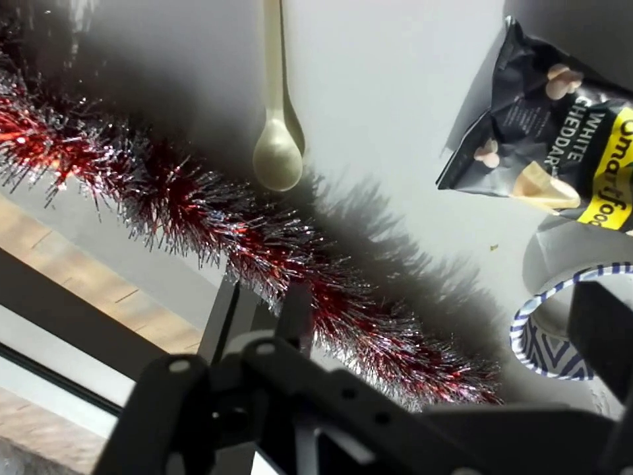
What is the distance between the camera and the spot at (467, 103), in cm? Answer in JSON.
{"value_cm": 31.8}
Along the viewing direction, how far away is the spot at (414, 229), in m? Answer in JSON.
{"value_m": 0.390}
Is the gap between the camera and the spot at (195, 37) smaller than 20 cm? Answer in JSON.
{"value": false}
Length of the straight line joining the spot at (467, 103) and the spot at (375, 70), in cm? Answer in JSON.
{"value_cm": 6.6}
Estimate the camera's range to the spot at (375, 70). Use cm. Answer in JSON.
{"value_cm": 31.1}
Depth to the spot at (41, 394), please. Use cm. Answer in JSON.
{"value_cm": 50.1}
